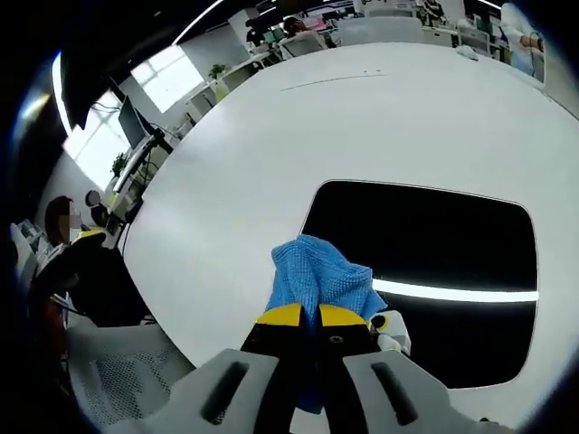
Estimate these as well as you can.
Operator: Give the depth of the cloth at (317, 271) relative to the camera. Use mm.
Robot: I'd say 120 mm.
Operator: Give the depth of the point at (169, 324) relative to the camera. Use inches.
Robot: About 7.2 in.
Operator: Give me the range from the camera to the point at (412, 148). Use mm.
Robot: Roughly 179 mm.
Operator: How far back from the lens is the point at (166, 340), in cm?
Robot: Roughly 17.7 cm.
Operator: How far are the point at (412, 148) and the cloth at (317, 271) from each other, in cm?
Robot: Roughly 17.5 cm in a straight line.
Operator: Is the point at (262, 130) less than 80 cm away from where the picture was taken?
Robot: yes
